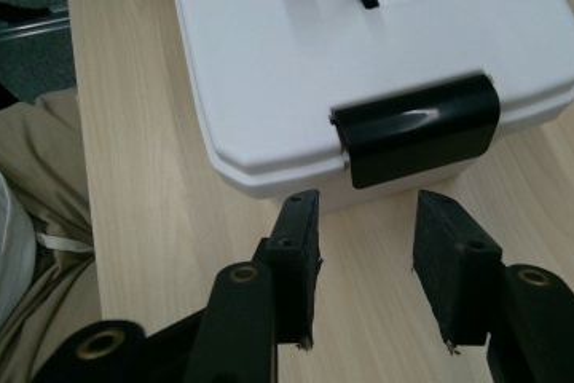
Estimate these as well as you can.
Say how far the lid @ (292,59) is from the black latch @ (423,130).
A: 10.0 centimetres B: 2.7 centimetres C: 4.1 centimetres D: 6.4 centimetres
D
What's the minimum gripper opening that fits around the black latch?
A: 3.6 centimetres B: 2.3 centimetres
A
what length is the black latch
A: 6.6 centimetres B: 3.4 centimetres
A
